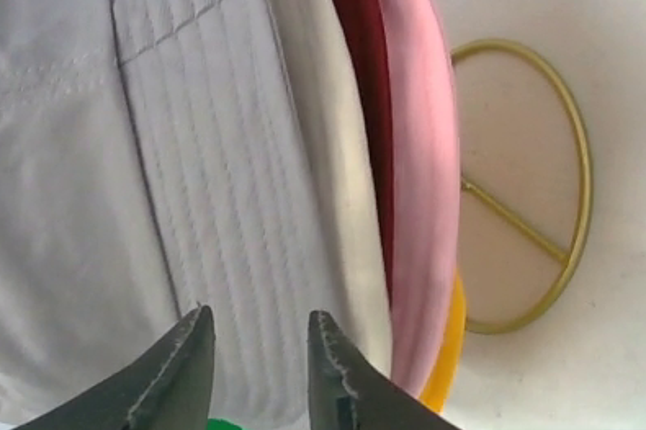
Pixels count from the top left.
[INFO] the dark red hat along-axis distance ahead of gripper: 3.0 inches
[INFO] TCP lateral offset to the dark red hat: 1.2 inches right
